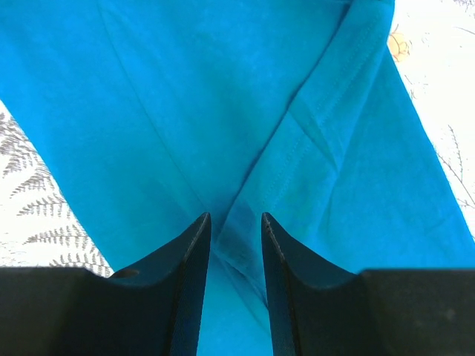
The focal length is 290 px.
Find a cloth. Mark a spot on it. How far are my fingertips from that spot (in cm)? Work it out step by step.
Where the fingertips would meet: pixel (235, 218), depth ≈ 14.9 cm
Cloth: pixel (254, 107), depth ≈ 16.2 cm
Ahead = object depth - fingertip depth = 16.2 - 14.9 = 1.3 cm
Right of the fingertips ≈ 1.1 cm
Down from the fingertips ≈ -6.0 cm
Straight-line distance = sqrt(ahead^2 + right^2 + down^2) = sqrt(1.3^2 + 1.1^2 + (-6.0)^2) = 6.2 cm
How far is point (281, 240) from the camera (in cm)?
10.3
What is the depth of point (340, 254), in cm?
17.6
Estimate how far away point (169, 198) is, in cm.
17.0
